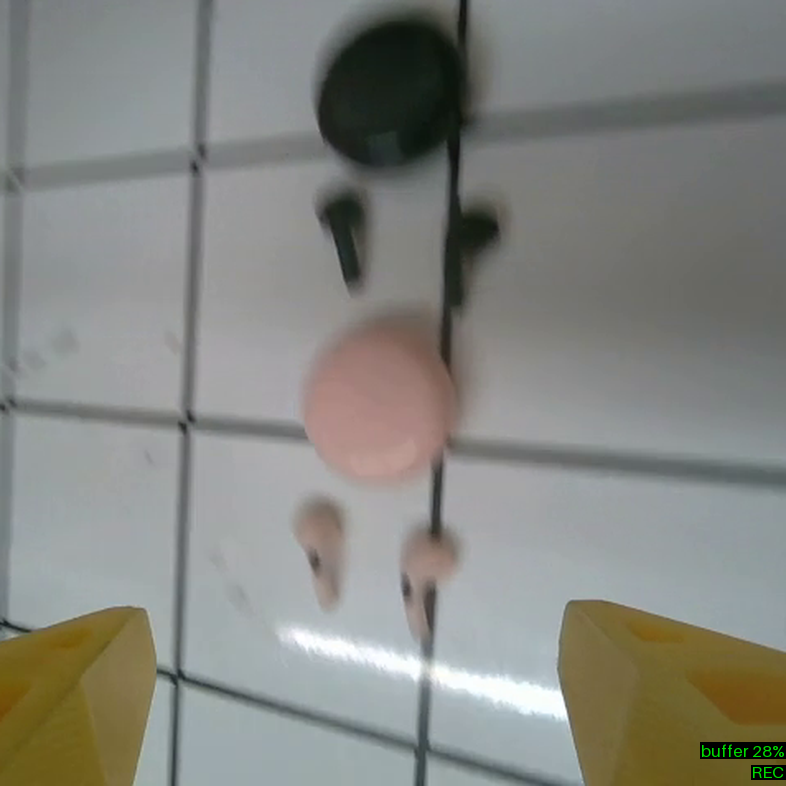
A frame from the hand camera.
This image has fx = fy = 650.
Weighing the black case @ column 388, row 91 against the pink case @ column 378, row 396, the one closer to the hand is the pink case.
